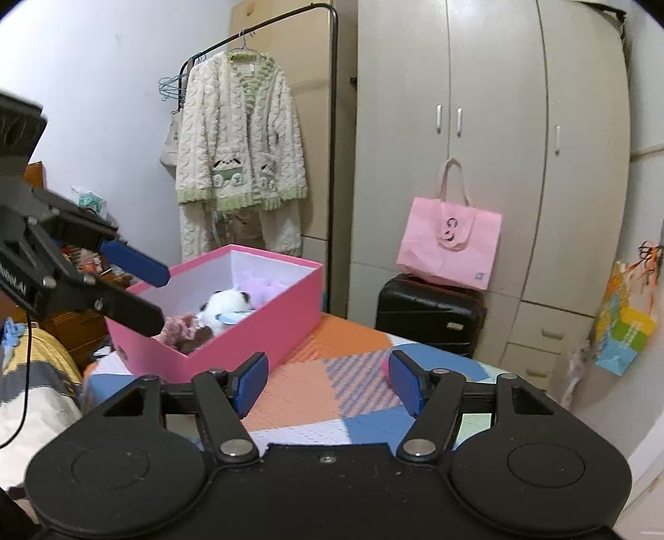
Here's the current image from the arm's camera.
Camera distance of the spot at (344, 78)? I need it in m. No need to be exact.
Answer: 1.18 m
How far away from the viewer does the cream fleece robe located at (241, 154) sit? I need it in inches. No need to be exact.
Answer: 41 in
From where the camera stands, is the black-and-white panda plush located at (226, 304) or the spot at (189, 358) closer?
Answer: the spot at (189, 358)
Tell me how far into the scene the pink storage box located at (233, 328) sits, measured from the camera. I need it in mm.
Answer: 322 mm
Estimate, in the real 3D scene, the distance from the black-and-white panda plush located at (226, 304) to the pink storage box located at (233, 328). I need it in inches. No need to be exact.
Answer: 6 in
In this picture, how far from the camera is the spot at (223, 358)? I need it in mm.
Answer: 316 mm
